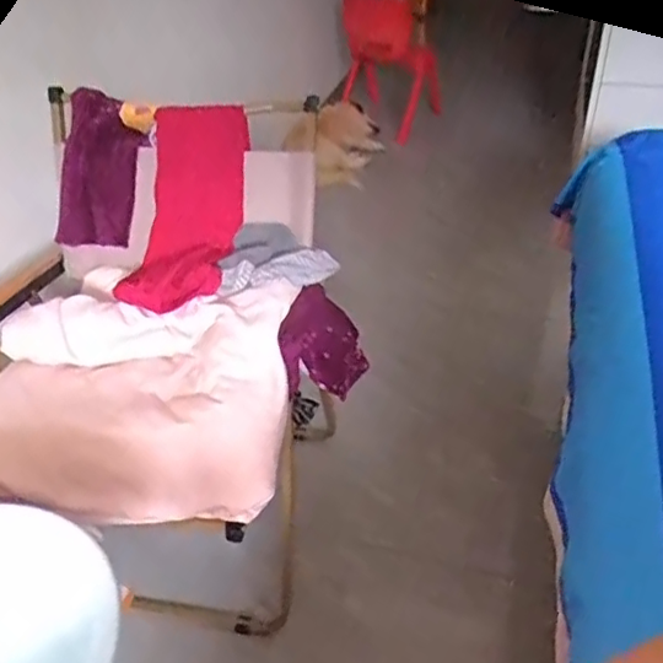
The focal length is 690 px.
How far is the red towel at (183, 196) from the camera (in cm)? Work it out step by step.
Opposite edges: (214, 105), (164, 313)
Physical span ≈ 35.0 cm
Span in the image = √((214 − 164)² + (313 − 105)²) = 214 px
Depth = focal length × physical span / span in the image = 690 × 35.0 / 214 = 112.9 cm
